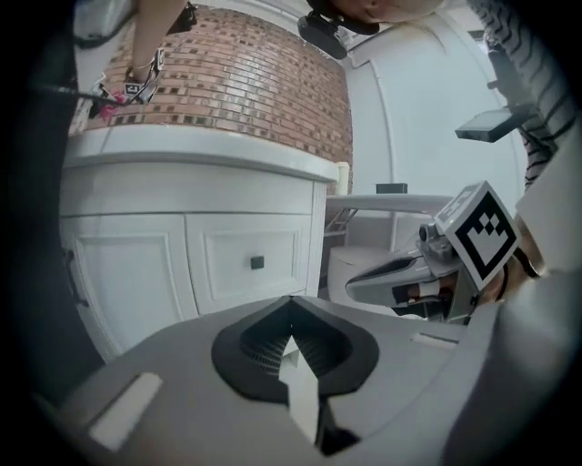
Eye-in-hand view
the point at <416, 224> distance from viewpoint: 75.2cm
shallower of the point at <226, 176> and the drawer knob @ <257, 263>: The point at <226, 176>
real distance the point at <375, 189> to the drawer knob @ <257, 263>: 115.9cm
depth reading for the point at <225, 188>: 23.7cm
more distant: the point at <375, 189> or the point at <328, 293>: The point at <375, 189>
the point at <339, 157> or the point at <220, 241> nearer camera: The point at <220, 241>
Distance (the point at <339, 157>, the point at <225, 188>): 111.8cm
